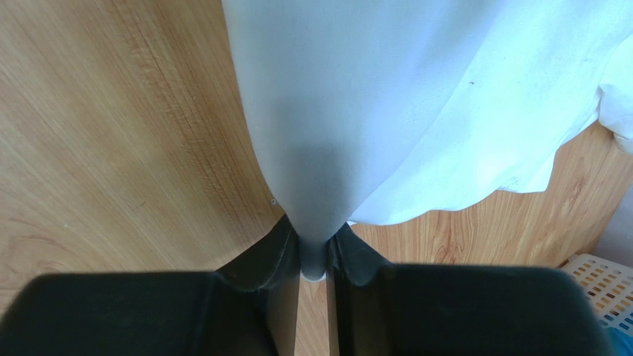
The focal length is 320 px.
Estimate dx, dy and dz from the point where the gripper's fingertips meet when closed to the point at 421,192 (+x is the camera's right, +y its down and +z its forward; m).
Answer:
(0.067, -0.008, 0.043)

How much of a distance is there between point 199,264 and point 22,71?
9.1 centimetres

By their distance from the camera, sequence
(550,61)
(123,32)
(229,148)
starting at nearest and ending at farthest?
1. (123,32)
2. (229,148)
3. (550,61)

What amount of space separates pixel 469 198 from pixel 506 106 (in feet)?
0.21

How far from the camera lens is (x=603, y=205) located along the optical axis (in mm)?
409

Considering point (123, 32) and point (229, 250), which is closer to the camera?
point (123, 32)

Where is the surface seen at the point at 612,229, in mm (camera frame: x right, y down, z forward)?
(447, 79, 471)

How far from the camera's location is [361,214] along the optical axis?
17.8 centimetres

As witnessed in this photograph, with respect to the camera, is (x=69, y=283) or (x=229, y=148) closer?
(x=69, y=283)

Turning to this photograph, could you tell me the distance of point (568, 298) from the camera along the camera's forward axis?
3.2 cm

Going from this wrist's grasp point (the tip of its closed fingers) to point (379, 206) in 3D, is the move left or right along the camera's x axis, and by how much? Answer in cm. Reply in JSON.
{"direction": "right", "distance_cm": 3.9}

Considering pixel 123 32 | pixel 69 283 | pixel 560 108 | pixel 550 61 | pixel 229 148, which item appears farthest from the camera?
pixel 560 108

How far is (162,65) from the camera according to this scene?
0.10m

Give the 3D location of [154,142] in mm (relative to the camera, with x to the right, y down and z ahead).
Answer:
(-53, -11, 106)

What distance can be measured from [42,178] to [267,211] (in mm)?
80

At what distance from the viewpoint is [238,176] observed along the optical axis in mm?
128

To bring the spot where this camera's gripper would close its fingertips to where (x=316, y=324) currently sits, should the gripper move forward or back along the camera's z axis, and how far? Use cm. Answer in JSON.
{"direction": "forward", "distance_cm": 6.3}

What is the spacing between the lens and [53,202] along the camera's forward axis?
3.92 inches

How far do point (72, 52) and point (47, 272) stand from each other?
7.6 centimetres

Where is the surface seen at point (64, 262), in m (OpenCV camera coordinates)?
(-0.087, 0.030, 0.110)

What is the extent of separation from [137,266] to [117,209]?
1.10 inches

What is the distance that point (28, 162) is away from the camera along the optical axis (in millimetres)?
91

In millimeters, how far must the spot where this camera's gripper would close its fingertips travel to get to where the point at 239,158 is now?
45

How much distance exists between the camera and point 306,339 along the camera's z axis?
0.708 feet

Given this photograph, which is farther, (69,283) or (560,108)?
(560,108)

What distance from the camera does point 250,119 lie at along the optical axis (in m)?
0.12

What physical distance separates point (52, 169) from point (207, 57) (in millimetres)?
58
